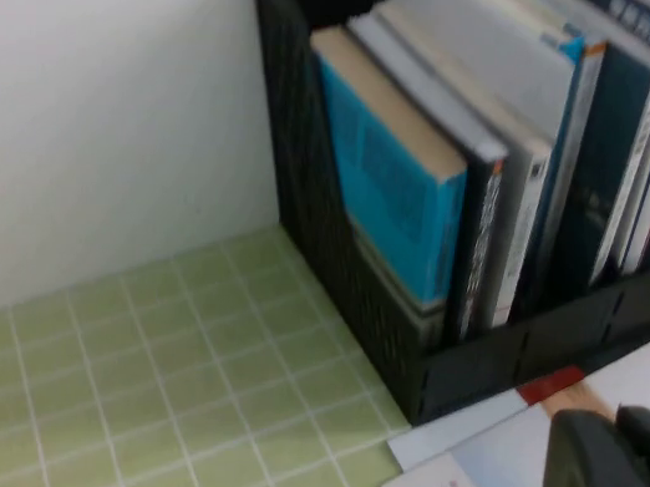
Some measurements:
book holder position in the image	516,353
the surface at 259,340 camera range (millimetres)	621
